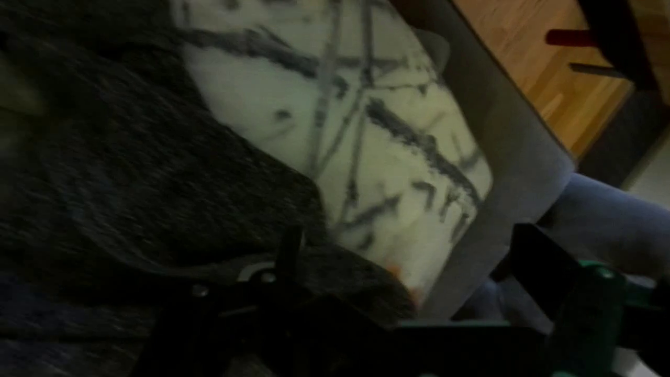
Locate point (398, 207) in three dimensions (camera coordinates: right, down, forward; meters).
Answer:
(0.054, 0.015, 0.345)

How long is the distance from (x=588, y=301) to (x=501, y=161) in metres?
0.670

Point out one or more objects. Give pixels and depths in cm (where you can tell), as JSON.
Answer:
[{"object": "towel", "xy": [152, 157]}, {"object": "pillow", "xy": [397, 131], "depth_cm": 32.8}]

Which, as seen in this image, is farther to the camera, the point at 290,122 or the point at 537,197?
the point at 537,197

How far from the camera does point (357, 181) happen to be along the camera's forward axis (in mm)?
313

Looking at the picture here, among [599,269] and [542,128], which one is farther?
[542,128]

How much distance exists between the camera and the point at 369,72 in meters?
0.303

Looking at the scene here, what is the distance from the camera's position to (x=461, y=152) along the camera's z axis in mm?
402

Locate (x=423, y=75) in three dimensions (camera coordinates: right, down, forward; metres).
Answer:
(0.075, -0.103, 0.340)

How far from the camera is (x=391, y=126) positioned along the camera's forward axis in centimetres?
32.3

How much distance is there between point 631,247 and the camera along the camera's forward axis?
2.415 feet

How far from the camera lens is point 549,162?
78.7 centimetres

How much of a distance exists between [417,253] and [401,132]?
0.409 feet

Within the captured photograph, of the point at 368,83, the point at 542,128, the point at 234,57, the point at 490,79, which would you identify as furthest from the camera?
the point at 542,128

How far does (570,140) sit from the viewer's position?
149.1 cm

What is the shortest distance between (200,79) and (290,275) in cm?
17.7

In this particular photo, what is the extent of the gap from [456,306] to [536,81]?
86.6 centimetres

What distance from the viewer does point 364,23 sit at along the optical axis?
296 mm
